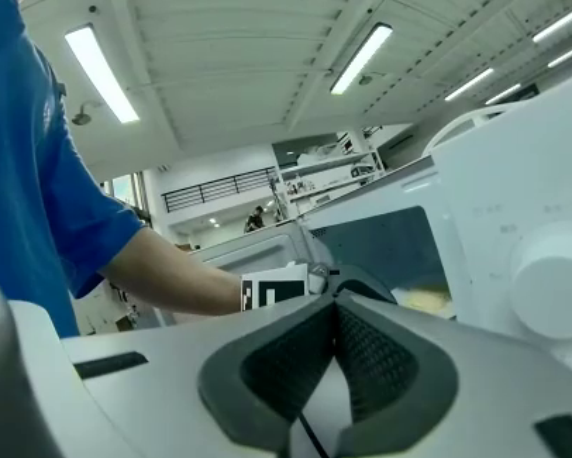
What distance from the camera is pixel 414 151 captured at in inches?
150.55

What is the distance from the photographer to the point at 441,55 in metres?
1.959

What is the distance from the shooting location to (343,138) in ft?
12.343

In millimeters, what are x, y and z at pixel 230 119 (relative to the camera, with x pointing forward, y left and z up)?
(3048, 922, 1662)

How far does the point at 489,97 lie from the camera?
283.7 cm

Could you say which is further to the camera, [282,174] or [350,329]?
[282,174]

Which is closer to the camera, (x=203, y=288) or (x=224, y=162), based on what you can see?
(x=203, y=288)

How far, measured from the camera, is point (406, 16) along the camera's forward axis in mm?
1401

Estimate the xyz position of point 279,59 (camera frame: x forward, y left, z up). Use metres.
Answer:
(2.019, 0.160, 1.932)

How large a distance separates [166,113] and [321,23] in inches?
84.92

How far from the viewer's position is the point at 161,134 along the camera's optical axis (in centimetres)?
275.4

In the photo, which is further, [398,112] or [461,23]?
[398,112]

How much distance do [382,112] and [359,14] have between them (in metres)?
2.783

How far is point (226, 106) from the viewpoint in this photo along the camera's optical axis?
2698mm

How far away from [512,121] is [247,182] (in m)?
4.338

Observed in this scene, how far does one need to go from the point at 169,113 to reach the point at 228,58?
1139mm

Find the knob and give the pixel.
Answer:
(561, 285)

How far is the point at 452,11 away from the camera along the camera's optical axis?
1.215 meters
